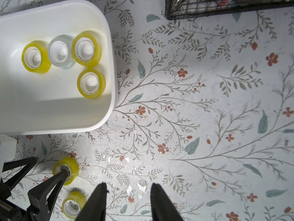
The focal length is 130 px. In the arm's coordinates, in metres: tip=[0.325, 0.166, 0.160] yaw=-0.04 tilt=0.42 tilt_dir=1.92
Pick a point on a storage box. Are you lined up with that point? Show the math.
Storage box: pixel (8, 91)
Where the gripper would land: (145, 138)
Gap right in the picture ≈ -0.275 m
Gap up in the picture ≈ 0.079 m
Picture right, in the arm's axes = (cos(yaw), sin(yaw)) = (cos(-0.04), sin(-0.04)) = (0.999, -0.040)
Picture up, in the arm's axes = (-sin(yaw), cos(yaw)) = (0.040, 0.999)
Move = gap right × picture right + gap up × picture up = -0.275 × (0.999, -0.040) + 0.079 × (0.040, 0.999) = (-0.272, 0.090) m
New position = tip + move = (0.325, 0.166) + (-0.272, 0.090) = (0.053, 0.256) m
Distance to move = √((-0.272)² + 0.090²) = 0.287 m
Lined up (within 0.02 m)? 0.287 ≥ 0.02, so no
